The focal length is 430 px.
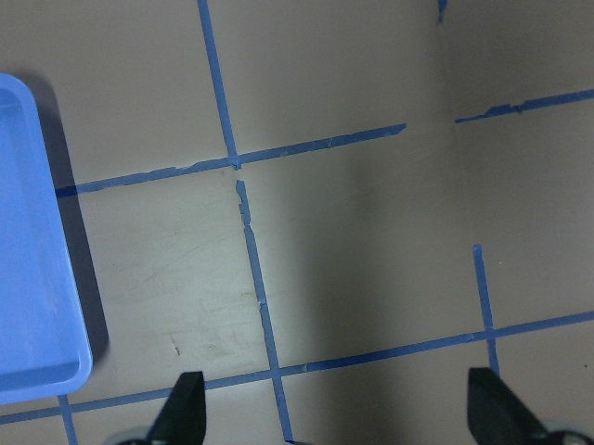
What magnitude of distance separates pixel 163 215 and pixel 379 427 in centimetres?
33.2

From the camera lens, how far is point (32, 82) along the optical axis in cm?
43.8

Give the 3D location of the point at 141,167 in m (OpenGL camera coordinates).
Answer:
(-0.168, 0.057, -0.448)

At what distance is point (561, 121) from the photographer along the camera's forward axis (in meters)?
0.46

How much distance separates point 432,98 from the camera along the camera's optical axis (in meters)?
0.45

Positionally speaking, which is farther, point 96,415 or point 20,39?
point 96,415

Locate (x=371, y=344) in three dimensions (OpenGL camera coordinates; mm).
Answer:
(73, -133, -472)

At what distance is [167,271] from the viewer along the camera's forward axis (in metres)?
0.46

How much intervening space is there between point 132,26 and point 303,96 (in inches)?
7.29

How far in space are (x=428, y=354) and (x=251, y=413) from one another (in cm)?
20.5

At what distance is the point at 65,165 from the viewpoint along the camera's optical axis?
17.57 inches

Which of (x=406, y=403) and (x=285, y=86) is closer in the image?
(x=285, y=86)

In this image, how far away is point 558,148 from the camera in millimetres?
459

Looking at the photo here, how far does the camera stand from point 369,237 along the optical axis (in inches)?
18.08

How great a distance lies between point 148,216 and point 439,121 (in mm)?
318

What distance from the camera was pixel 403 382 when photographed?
0.48 m

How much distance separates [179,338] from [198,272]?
0.08m

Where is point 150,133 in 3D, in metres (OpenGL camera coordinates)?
(-0.158, 0.092, -0.445)

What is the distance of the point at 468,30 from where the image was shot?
0.44 metres

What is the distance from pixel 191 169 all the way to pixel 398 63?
0.24 meters
